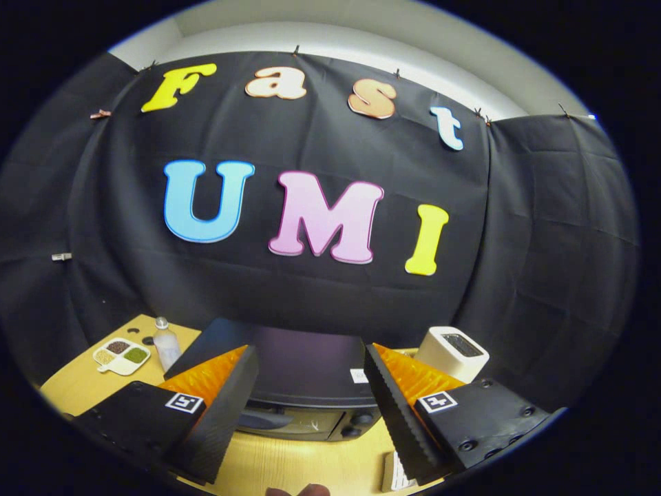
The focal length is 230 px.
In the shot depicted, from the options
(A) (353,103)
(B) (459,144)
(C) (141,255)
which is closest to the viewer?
(C) (141,255)

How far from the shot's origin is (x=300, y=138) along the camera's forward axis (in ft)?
2.44

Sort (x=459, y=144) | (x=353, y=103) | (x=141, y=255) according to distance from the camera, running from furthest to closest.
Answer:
(x=459, y=144)
(x=353, y=103)
(x=141, y=255)

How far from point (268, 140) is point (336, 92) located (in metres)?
0.42

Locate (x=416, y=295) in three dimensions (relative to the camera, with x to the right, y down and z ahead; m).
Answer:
(0.376, 0.233, 0.912)

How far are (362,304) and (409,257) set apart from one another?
0.29m

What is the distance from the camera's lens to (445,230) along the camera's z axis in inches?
36.30

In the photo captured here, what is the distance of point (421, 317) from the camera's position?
36.76 inches

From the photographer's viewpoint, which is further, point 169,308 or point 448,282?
point 448,282

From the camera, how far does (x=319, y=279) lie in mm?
803

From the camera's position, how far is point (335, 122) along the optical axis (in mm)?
769

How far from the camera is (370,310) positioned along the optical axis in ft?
2.83

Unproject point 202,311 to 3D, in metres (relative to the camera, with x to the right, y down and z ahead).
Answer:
(-0.471, 0.265, 0.706)

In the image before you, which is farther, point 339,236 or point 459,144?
point 459,144

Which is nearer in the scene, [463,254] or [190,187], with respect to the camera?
[190,187]

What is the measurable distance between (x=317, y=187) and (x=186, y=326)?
2.568 ft

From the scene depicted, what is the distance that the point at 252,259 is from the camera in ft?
2.44

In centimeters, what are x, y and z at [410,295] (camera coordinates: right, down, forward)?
(34.6, 22.7, 90.5)

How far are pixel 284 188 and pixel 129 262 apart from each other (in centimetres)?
68.3

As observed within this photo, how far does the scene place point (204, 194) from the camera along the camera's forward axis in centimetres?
67.7

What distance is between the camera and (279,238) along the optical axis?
758mm

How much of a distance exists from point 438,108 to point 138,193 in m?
1.52

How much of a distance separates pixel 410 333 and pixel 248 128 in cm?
119.4
